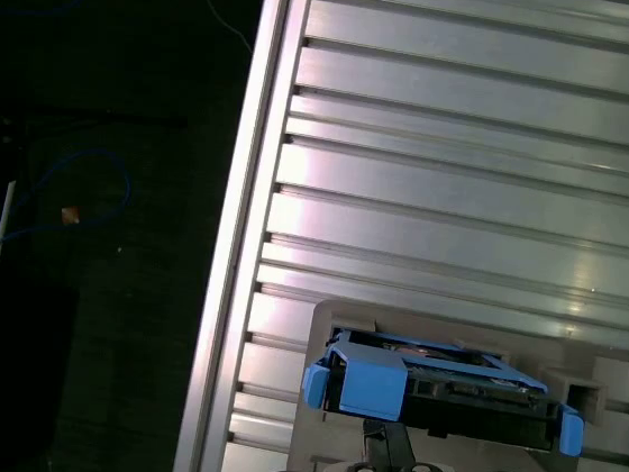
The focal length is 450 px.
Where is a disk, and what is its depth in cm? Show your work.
Location: (443, 384)
Edges: (312, 366), (582, 417)
Apparent size = sqrt((582 - 312)**2 + (417 - 366)**2) = 275 px
Real size ~ 11.3 cm
Distance = focal length * real size / apparent size = 450 * 11.3 / 275 = 18.5 cm
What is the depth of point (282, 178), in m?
0.351
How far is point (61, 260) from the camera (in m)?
1.182
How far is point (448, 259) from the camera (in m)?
0.347
